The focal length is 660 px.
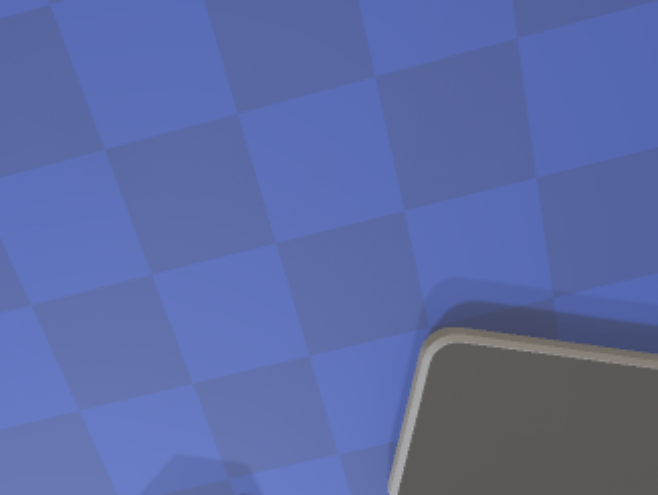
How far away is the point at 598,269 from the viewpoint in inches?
7.71

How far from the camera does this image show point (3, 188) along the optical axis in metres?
0.18

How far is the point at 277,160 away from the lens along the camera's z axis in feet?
0.60

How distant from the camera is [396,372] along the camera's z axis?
20.5cm

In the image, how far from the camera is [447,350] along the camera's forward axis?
193 millimetres

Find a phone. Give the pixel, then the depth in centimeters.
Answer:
(618, 443), 20.6 centimeters
